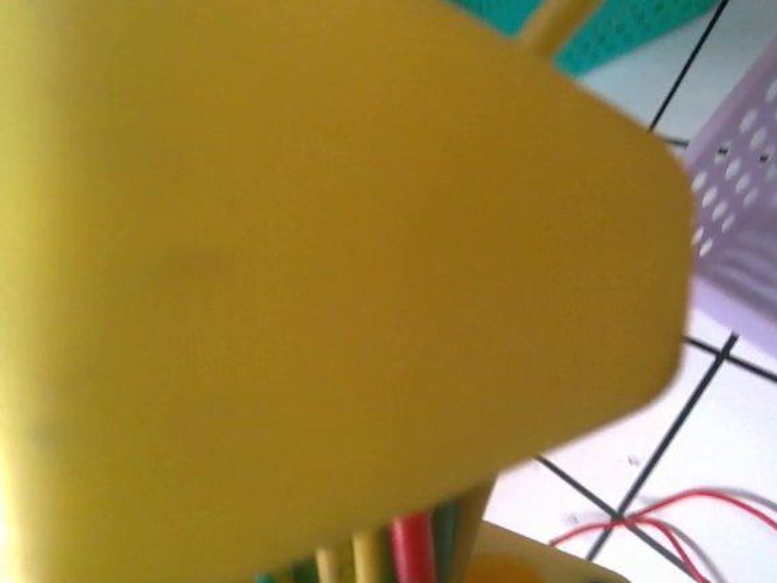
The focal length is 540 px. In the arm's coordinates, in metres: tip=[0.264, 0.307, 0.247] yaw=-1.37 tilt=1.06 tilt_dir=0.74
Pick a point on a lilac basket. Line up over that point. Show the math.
Lilac basket: at (742, 156)
Going straight down, the gripper lands at: (712, 535)
Offset right in the picture ≈ 0.060 m
Offset up in the picture ≈ 0.155 m
Picture right, in the arm's axes = (cos(yaw), sin(yaw)) = (cos(-1.37), sin(-1.37)) = (0.199, -0.980)
Picture up, in the arm's axes = (-sin(yaw), cos(yaw)) = (0.980, 0.199)
Move = offset right × picture right + offset up × picture up = 0.060 × (0.199, -0.980) + 0.155 × (0.980, 0.199) = (0.164, -0.028) m
Goal = tip + move = (0.264, 0.307) + (0.164, -0.028) = (0.428, 0.279) m
Distance to move = √(0.164² + (-0.028)²) = 0.166 m
Lined up before moving (within 0.02 m)? 0.166 ≥ 0.02, so no
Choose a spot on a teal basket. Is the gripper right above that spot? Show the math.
Teal basket: at (619, 26)
Going straight down, the gripper lands at: (712, 535)
Offset right in the picture ≈ 0.025 m, ignoring height (the point only appears left of the landing spot because of the viewpoint)
Offset up in the picture ≈ 0.282 m
Picture right, in the arm's axes = (cos(yaw), sin(yaw)) = (cos(-1.37), sin(-1.37)) = (0.199, -0.980)
Picture up, in the arm's axes = (-sin(yaw), cos(yaw)) = (0.980, 0.199)
Move = offset right × picture right + offset up × picture up = 0.025 × (0.199, -0.980) + 0.282 × (0.980, 0.199) = (0.281, 0.032) m
Goal = tip + move = (0.264, 0.307) + (0.281, 0.032) = (0.545, 0.339) m
Distance to move = √(0.281² + 0.032²) = 0.283 m
Lined up (within 0.02 m)? 0.283 ≥ 0.02, so no
